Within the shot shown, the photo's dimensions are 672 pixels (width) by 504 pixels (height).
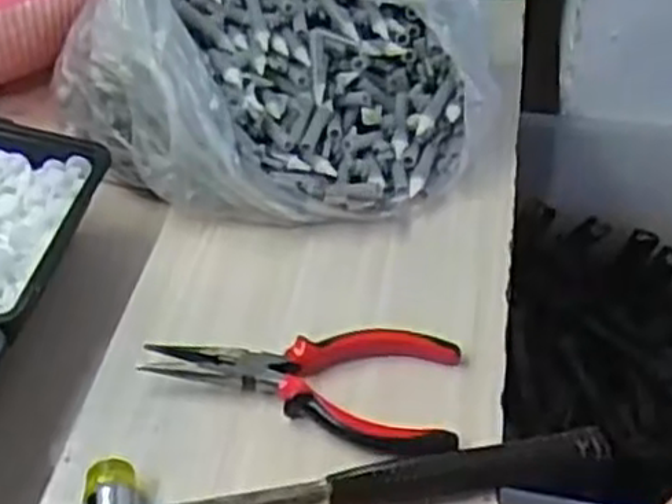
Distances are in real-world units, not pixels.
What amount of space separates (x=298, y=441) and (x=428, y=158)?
20.8 cm

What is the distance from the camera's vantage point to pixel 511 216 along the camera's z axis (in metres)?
0.58

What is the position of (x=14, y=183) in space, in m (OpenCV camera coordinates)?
(-0.187, -0.040, 0.527)

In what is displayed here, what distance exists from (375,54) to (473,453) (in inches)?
11.06

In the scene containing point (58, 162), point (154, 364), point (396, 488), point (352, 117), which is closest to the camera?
point (396, 488)

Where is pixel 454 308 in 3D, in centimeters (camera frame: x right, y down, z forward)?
(6.5, 3.1, 51.7)

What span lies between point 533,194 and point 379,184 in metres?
0.25

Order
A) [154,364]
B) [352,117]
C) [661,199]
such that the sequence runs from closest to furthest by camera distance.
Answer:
[154,364] < [352,117] < [661,199]

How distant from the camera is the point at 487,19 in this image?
674mm

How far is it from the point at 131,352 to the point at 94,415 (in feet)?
0.12

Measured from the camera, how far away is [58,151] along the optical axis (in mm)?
537

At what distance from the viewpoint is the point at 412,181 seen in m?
0.57

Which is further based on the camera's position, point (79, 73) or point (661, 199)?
point (661, 199)

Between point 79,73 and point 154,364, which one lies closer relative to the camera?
point 154,364

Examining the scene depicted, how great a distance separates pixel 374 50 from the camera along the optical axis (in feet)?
1.99

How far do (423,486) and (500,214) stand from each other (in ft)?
0.66

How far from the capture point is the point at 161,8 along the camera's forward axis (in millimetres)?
548

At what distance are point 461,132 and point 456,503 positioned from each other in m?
0.25

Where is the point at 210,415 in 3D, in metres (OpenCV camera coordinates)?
(-0.063, 0.082, 0.469)

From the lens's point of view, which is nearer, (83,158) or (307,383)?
(307,383)

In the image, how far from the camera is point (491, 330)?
1.671ft

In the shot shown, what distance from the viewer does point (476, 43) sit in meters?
0.61

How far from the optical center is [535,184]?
2.498 ft
